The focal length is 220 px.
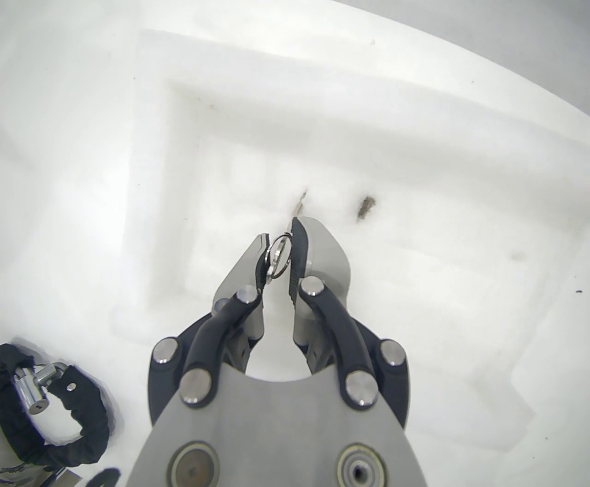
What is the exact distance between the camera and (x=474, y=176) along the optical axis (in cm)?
12.0

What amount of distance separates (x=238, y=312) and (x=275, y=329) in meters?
0.101

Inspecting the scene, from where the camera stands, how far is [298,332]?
0.090m

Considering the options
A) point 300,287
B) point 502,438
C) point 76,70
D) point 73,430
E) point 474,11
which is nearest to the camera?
point 300,287

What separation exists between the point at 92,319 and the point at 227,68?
240mm

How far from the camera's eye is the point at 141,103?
14.5 centimetres

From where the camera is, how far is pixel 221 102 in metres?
0.139

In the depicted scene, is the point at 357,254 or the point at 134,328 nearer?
the point at 357,254

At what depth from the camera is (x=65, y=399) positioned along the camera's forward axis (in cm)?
19.1

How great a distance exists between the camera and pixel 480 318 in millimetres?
135

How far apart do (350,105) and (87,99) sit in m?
0.184

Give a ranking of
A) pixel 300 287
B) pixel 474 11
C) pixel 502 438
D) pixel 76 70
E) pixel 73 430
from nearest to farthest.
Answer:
1. pixel 300 287
2. pixel 474 11
3. pixel 76 70
4. pixel 502 438
5. pixel 73 430

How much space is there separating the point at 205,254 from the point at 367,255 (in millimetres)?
115

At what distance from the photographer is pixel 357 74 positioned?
12.3 centimetres

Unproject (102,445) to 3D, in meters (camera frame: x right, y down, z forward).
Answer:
(-0.195, 0.224, 0.204)

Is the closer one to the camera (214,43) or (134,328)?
(214,43)

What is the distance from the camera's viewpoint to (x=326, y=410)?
53 millimetres

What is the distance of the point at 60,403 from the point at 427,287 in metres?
0.414

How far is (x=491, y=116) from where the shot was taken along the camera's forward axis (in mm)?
114

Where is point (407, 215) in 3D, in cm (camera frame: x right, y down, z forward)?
(7.0, -1.0, 12.8)

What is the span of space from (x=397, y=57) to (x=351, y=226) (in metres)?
0.100

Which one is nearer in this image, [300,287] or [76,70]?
[300,287]

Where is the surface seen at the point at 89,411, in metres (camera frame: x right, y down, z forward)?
(-0.197, 0.178, 0.197)
